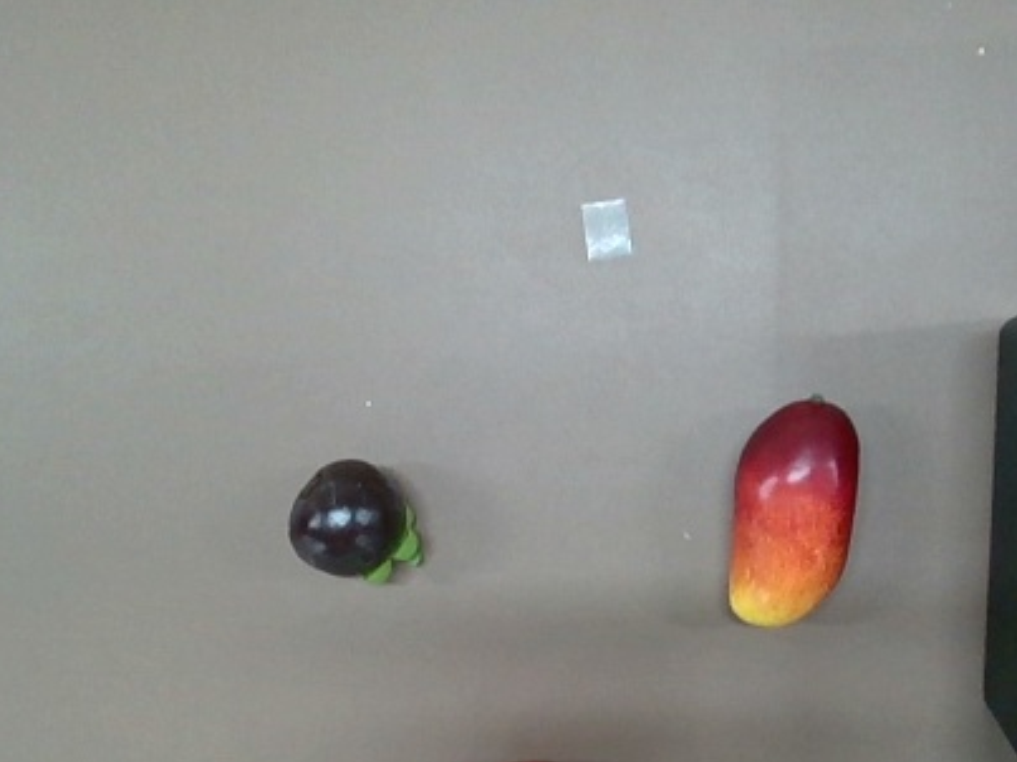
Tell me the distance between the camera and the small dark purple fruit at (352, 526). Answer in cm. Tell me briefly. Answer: Roughly 50.3 cm.
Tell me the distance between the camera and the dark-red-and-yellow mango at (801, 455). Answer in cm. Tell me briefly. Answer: Roughly 48.8 cm.
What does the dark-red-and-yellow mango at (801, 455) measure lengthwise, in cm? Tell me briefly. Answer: Best guess, 11.5 cm.
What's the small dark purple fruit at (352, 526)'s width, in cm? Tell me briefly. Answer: About 6.2 cm.
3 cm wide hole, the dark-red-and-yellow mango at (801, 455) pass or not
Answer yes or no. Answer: No.
